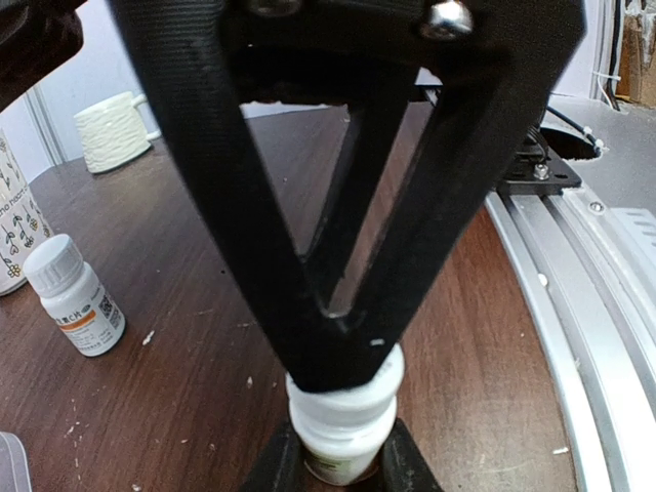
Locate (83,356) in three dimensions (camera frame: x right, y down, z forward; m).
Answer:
(-0.136, 0.053, 0.146)

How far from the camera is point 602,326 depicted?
4.81 inches

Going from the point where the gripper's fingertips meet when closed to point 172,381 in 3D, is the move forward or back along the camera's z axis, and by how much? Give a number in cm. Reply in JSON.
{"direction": "forward", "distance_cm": 3.9}

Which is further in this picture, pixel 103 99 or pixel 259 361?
pixel 103 99

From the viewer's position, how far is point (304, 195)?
0.798 ft

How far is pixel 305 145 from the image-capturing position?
1.055 feet

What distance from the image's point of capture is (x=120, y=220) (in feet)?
0.84

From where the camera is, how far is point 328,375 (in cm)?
6.2

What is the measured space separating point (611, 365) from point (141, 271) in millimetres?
257

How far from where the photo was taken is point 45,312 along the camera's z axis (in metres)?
0.18

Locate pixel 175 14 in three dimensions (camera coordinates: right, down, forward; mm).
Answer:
(-17, -25, 27)

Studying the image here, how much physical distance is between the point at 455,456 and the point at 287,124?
37.5cm

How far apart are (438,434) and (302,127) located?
33.9cm

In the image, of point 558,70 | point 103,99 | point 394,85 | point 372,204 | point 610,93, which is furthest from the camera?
point 103,99

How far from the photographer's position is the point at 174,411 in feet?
0.40

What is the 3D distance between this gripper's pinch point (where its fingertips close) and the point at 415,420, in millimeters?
31

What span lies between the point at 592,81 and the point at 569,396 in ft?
1.75

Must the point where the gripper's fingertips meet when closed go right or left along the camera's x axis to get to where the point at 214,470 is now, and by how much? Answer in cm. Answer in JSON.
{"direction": "left", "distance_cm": 4.4}

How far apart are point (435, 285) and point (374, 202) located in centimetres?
8.4

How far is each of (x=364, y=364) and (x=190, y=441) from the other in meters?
0.09

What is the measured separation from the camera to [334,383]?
64 millimetres

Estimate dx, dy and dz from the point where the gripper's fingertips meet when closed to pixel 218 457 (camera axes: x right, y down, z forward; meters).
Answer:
(-0.044, 0.019, 0.012)

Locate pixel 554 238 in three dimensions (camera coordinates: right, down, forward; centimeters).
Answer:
(12.5, -1.0, 17.3)

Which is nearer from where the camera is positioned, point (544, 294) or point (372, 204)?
point (544, 294)

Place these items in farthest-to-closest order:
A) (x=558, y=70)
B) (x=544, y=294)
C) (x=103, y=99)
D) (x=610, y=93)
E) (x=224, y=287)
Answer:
(x=103, y=99), (x=610, y=93), (x=224, y=287), (x=544, y=294), (x=558, y=70)

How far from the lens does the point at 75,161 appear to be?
48.0 cm

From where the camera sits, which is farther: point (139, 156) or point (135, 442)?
point (139, 156)
